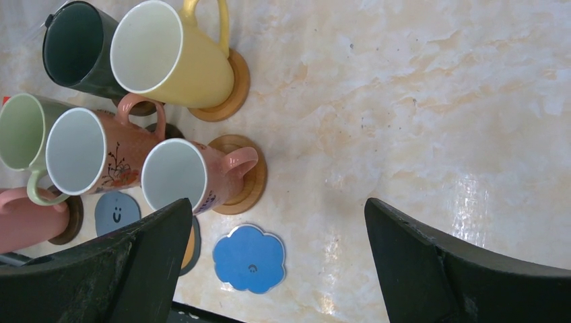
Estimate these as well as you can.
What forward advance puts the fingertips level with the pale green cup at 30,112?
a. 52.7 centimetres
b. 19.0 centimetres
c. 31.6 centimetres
b
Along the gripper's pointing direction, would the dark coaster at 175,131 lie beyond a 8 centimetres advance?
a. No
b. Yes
b
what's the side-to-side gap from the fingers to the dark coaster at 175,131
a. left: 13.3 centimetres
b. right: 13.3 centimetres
a
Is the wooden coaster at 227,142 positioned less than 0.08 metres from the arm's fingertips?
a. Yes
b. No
b
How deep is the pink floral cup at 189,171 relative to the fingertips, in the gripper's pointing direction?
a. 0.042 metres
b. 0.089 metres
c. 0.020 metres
b
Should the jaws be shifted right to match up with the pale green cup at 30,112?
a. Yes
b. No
b
